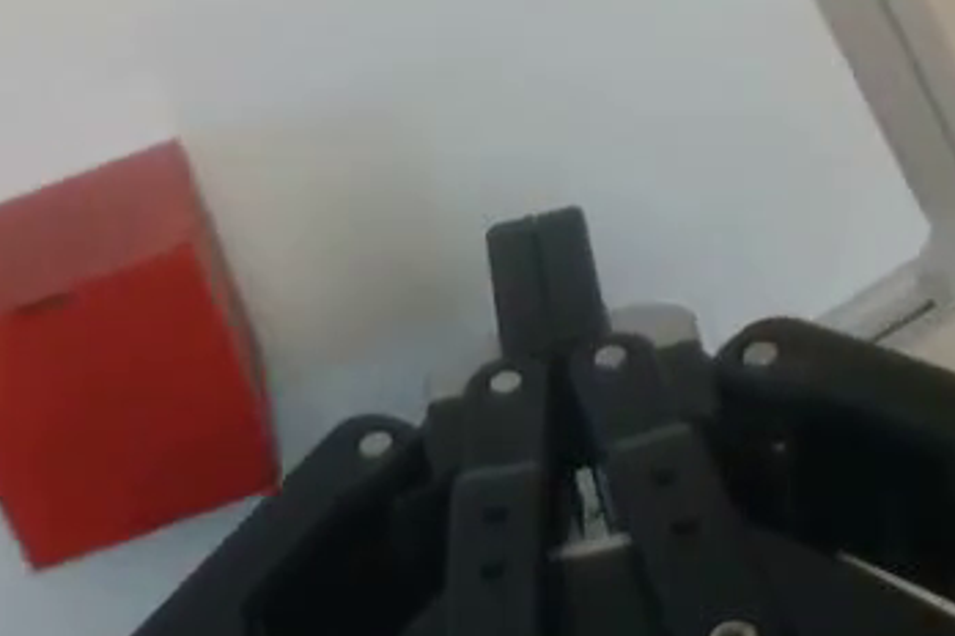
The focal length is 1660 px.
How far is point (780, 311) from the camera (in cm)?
34.4
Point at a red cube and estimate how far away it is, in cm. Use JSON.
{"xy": [89, 352], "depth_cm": 27.5}
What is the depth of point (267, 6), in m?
0.30
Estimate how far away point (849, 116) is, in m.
0.32
